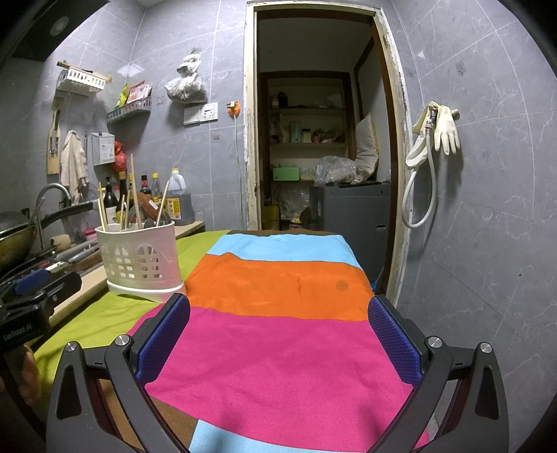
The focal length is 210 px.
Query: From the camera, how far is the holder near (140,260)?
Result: approximately 296 millimetres
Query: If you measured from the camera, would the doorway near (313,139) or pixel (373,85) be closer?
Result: pixel (373,85)
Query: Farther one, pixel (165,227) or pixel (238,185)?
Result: pixel (238,185)
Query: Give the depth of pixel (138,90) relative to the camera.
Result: approximately 740 millimetres
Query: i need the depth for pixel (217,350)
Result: approximately 214 millimetres
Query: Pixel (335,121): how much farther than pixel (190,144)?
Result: approximately 1088 millimetres
